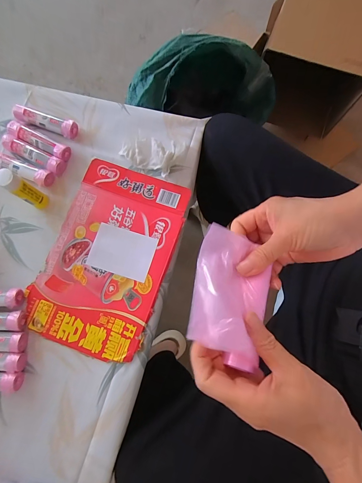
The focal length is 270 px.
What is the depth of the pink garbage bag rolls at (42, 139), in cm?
50.0
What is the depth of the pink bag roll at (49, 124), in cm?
50.9
